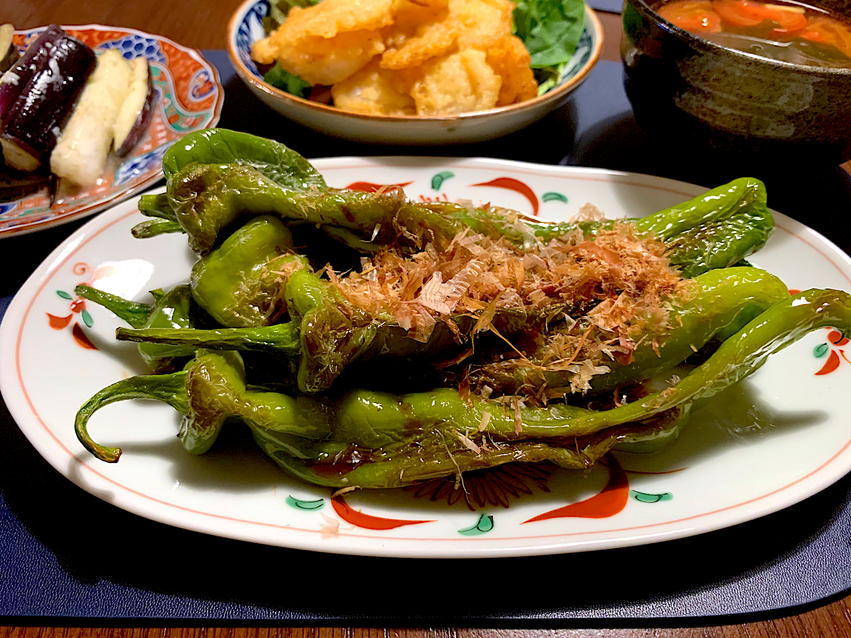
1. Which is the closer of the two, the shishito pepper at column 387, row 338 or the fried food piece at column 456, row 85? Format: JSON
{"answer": "shishito pepper"}
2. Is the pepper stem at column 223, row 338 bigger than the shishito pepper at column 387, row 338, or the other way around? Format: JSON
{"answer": "shishito pepper"}
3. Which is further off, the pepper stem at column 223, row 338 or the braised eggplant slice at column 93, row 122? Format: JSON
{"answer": "braised eggplant slice"}
